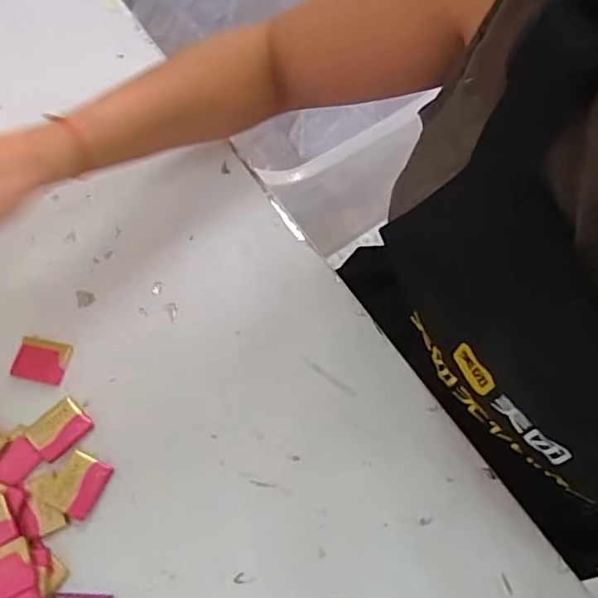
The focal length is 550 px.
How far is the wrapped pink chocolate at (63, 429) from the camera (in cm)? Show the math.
Edge pixels: (35, 450), (83, 409)
Real size ≈ 4.5 cm
Apparent size = √((83 − 35)² + (450 − 409)²) = 63 px
Distance from the camera = focal length × real size / apparent size = 550 × 4.5 / 63 = 39.3 cm
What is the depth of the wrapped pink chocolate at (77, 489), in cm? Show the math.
Edge pixels: (92, 457), (61, 512)
Real size ≈ 4.4 cm
Apparent size = √((92 − 61)² + (512 − 457)²) = 63 px
Distance from the camera = focal length × real size / apparent size = 550 × 4.4 / 63 = 38.4 cm
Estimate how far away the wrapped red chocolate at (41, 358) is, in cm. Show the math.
Edge pixels: (16, 355), (67, 366)
Real size ≈ 3.9 cm
Apparent size = √((67 − 16)² + (366 − 355)²) = 52 px
Distance from the camera = focal length × real size / apparent size = 550 × 3.9 / 52 = 41.2 cm
